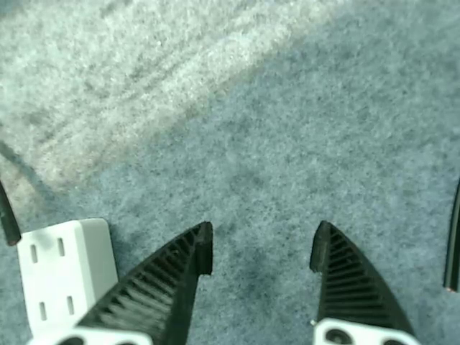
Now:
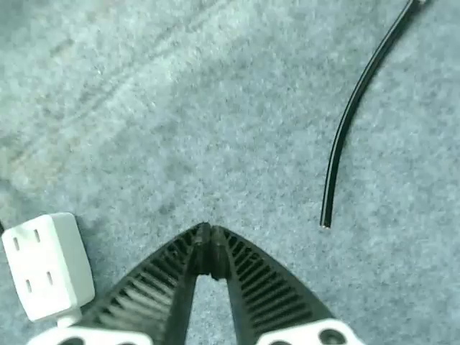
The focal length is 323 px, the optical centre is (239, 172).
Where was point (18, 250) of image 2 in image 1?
[35, 262]
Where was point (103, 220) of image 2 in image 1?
[143, 234]
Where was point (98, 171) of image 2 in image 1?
[143, 170]
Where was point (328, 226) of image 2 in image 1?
[454, 289]
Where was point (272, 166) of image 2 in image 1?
[370, 192]
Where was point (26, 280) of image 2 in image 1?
[41, 303]
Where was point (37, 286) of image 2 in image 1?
[54, 313]
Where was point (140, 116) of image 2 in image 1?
[204, 106]
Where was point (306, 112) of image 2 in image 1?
[425, 126]
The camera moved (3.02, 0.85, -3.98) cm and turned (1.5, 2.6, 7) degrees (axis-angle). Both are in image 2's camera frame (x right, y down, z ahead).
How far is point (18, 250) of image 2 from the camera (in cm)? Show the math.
Match in image 1: (35, 262)
Lens distortion: small
Without the rotation = (35, 262) rotated by (-1.5, -2.6, -7) degrees = (26, 300)
Disparity in y = 300 - 250 = 50 px
Pixels from centre = 300 - 172 = 128 px
Depth = (focal length * move down - pixels from centre * move ahead) / disparity = (323 * 0.85 - 128 * (-3.98)) / 50 = (274.55 - (-509.44)) / 50 = 783.99 / 50 = 15.7 cm
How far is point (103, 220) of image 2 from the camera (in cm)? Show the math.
Match in image 1: (143, 234)
Lens distortion: small
Without the rotation = (143, 234) rotated by (-1.5, -2.6, -7) degrees = (135, 256)
Disparity in y = 256 - 220 = 36 px
Pixels from centre = 256 - 172 = 84 px
Depth = (focal length * move down - pixels from centre * move ahead) / disparity = (323 * 0.85 - 84 * (-3.98)) / 36 = (274.55 - (-334.32)) / 36 = 608.87 / 36 = 16.9 cm
